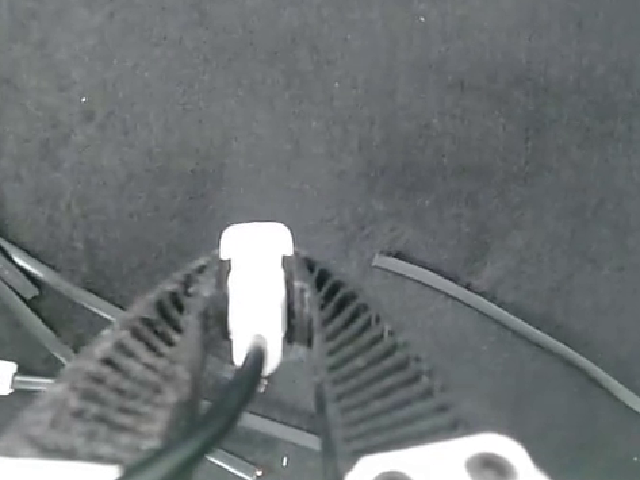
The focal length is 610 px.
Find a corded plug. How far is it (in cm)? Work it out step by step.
Pixel: (255, 311)
Edge pixels: (227, 299), (287, 299)
Span in pixels = 287 - 227 = 60 px
Actual span ≈ 1.2 cm
Distance from the camera = focal length × actual span / span in pixels = 610 × 1.2 / 60 = 12.2 cm
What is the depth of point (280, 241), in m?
0.133
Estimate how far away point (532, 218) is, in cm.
19.8
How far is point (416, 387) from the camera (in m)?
0.091
